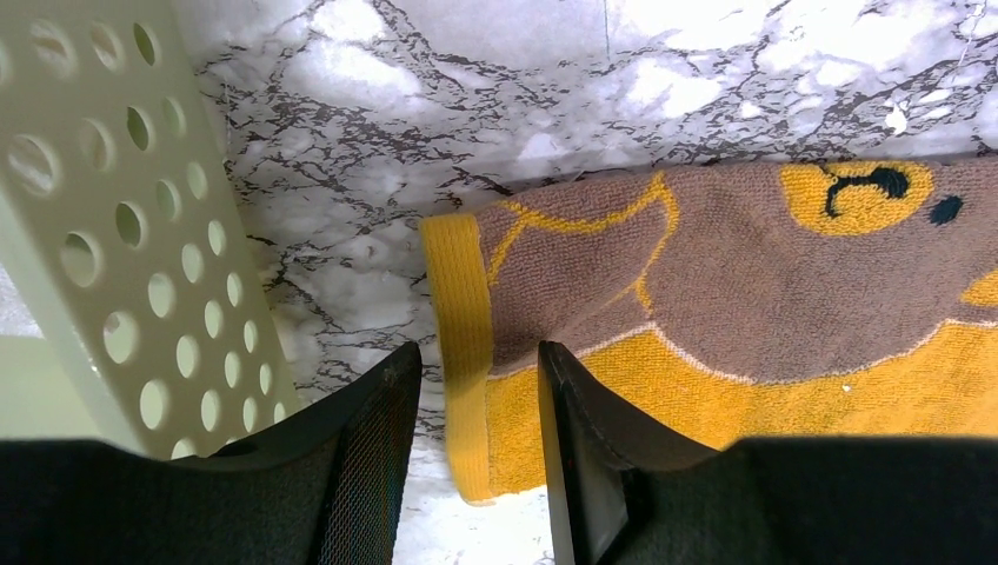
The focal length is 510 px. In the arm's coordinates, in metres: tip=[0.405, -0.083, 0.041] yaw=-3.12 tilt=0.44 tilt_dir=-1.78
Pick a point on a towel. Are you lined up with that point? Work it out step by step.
Towel: at (767, 293)
Spot straight below the gripper: (475, 330)
Offset right in the image ~ 0.098 m
Offset up in the image ~ 0.006 m
Image right, in the arm's axes = (cos(yaw), sin(yaw)) = (cos(-3.12), sin(-3.12)) = (-1.000, -0.022)
Image up, in the arm's axes = (-sin(yaw), cos(yaw)) = (0.022, -1.000)
Move = offset right * image right + offset up * image up = 0.098 * (-1.000, -0.022) + 0.006 * (0.022, -1.000) = (-0.098, -0.008) m
Goal = tip + move = (0.405, -0.083) + (-0.098, -0.008) = (0.307, -0.091) m
Length of the move = sqrt((-0.098)**2 + (-0.008)**2) = 0.098 m
Lined up (within 0.02 m)? 0.098 >= 0.02, so no
